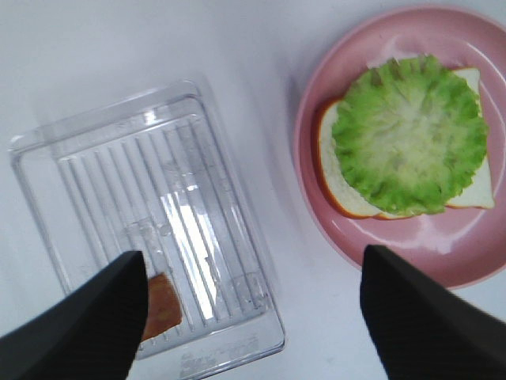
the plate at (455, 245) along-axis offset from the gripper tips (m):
0.175
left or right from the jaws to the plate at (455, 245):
right
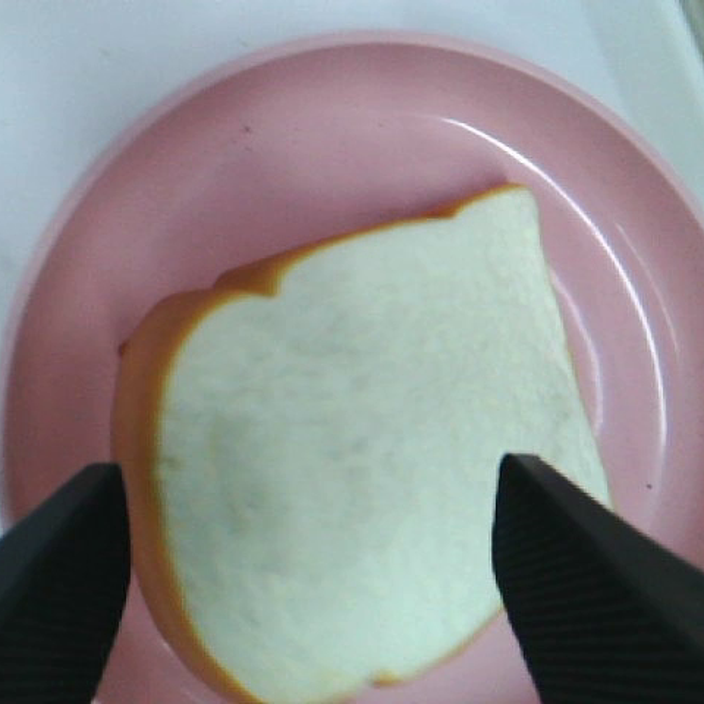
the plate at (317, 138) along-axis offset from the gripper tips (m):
0.109
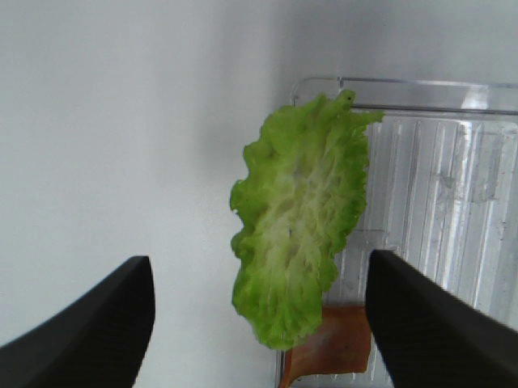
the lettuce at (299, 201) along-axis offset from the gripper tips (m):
0.055
